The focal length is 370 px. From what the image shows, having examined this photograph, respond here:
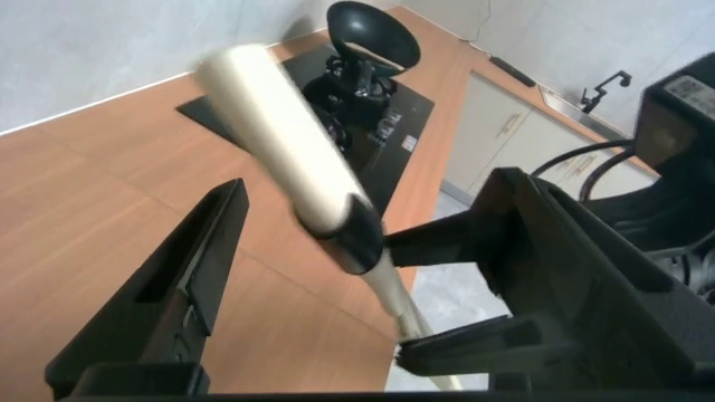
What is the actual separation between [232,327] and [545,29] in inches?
76.39

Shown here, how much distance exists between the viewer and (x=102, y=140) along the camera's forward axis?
0.500m

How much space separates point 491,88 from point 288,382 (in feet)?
5.502

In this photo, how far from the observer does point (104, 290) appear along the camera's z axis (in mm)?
376

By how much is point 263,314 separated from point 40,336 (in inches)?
7.98

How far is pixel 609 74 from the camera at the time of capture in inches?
69.22

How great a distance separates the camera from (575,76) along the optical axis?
71.44 inches

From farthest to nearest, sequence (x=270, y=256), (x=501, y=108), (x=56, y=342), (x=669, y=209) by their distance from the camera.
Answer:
(x=501, y=108)
(x=270, y=256)
(x=56, y=342)
(x=669, y=209)

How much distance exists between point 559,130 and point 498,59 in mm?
461

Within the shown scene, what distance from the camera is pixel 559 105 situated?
1.827m

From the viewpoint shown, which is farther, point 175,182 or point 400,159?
point 400,159

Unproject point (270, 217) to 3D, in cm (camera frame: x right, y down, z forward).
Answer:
(-11.7, 2.0, 52.1)

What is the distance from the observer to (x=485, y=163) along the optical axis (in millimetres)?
2002

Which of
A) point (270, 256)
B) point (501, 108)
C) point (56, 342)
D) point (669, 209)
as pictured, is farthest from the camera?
point (501, 108)

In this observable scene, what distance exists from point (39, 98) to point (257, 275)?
0.348 meters

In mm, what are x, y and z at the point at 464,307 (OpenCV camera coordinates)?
(498, 473, 1650)

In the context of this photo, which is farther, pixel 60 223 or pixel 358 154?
pixel 358 154

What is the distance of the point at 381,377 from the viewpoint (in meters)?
0.447

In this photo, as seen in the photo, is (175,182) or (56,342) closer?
(56,342)

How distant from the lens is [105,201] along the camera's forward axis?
0.444 meters

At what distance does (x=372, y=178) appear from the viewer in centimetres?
74.3

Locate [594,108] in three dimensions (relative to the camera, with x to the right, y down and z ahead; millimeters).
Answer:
(1235, -480, 1861)

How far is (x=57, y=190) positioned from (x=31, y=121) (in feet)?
0.422
